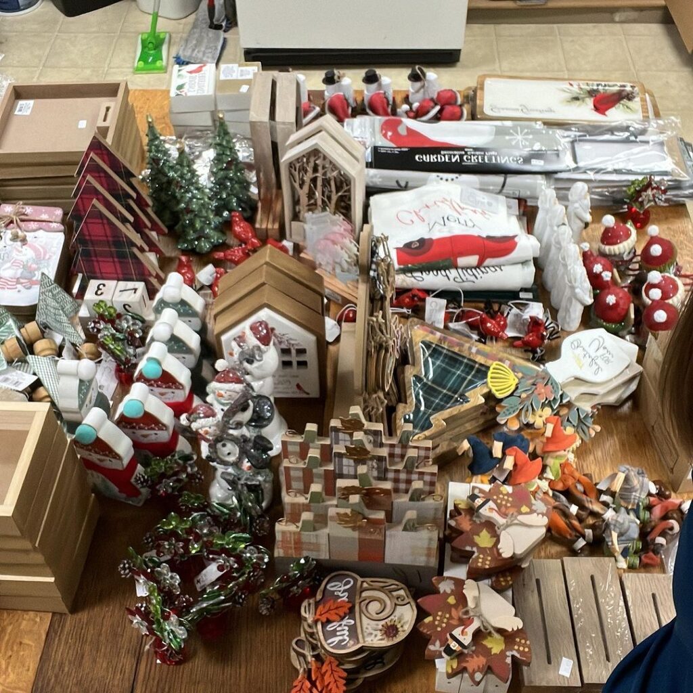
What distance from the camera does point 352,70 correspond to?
2867mm

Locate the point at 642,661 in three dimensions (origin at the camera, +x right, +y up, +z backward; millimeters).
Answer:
(323, -343, -866)

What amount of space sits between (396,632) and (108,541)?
477 mm

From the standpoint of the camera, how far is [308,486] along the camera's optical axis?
1.12 m

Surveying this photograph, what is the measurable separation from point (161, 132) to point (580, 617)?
1417 millimetres

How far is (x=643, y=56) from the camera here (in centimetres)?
293

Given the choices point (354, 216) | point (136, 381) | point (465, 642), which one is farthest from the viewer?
point (354, 216)

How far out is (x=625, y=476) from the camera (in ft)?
4.03

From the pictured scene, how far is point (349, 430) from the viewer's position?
1.06 m

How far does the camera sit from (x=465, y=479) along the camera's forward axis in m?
1.29

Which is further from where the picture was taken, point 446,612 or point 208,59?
point 208,59

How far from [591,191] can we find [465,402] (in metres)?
0.66

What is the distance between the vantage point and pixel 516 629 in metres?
1.04

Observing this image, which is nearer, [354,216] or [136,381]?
[136,381]

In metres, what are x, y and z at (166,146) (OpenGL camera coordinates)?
(-0.40, 0.44, -1.74)

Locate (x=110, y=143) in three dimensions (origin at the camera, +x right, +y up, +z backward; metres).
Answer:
(-0.48, 0.41, -1.62)

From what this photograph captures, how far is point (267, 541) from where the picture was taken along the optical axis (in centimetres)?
123

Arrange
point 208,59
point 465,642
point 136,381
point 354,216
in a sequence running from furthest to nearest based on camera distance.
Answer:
point 208,59 → point 354,216 → point 136,381 → point 465,642

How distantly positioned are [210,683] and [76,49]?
262 cm

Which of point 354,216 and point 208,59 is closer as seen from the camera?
point 354,216

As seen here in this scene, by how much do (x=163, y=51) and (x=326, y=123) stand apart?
171cm

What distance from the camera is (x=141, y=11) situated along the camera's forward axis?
314 centimetres

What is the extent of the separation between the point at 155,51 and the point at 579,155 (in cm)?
181
